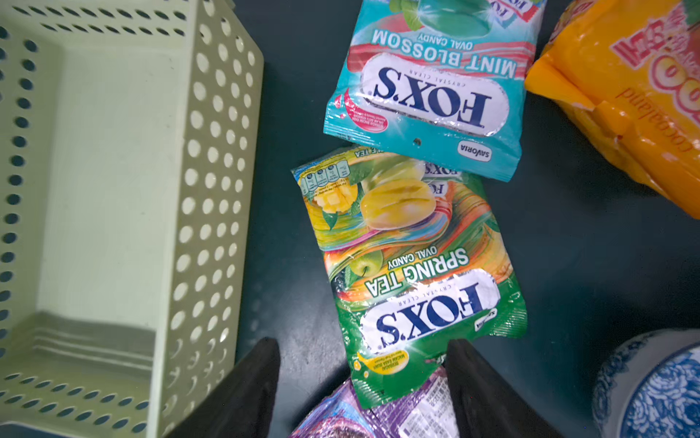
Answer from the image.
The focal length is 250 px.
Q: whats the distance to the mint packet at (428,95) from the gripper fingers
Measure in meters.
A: Around 0.158 m, I'd say.
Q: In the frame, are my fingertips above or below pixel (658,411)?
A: The fingertips appear above pixel (658,411) in the frame.
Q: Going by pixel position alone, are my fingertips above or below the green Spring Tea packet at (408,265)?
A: In the image, the fingertips are below the green Spring Tea packet at (408,265).
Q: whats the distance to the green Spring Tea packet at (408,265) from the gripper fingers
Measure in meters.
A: Around 0.096 m, I'd say.
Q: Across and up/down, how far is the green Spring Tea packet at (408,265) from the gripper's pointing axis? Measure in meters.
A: You'd move 0.036 m to the right and 0.026 m down.
